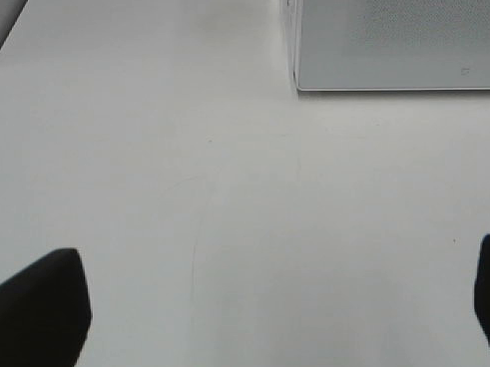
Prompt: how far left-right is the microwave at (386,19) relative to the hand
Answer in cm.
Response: 10.4 to the right

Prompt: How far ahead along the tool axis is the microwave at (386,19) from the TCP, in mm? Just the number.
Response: 390

